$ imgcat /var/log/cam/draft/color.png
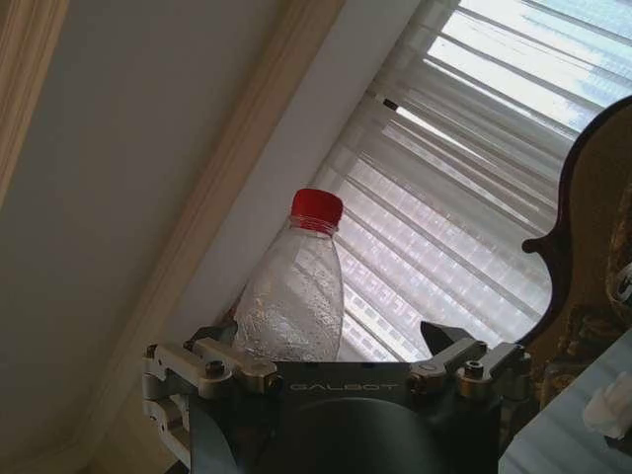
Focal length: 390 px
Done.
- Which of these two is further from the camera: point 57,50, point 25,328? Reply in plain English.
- That's point 25,328.
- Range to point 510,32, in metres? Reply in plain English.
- It's about 2.25 metres away.
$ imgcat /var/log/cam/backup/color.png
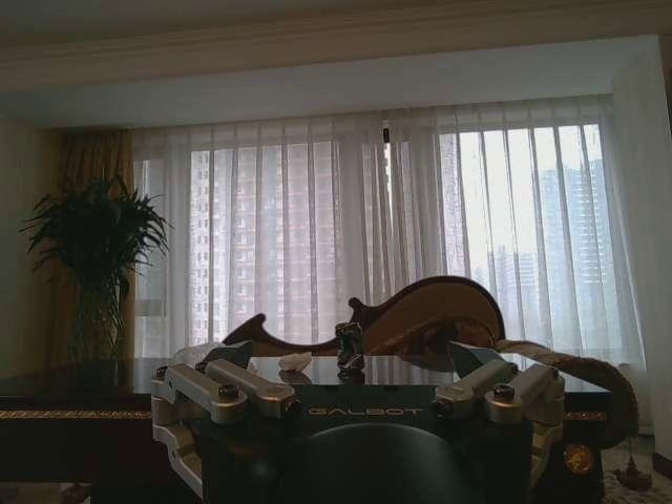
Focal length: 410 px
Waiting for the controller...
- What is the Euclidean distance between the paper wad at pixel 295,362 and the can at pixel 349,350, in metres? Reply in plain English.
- That's roughly 0.12 metres.
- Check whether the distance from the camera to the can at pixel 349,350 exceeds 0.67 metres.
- yes
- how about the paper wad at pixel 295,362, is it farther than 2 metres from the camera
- no
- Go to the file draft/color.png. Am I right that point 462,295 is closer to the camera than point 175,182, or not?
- no
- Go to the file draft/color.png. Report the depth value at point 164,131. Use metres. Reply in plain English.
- Its depth is about 1.76 metres.
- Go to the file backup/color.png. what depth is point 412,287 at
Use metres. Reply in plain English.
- The camera is 2.29 metres from point 412,287.
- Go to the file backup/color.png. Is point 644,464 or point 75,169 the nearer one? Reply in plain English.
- Point 644,464.
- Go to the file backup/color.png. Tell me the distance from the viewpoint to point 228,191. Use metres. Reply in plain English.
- It's 3.08 metres away.
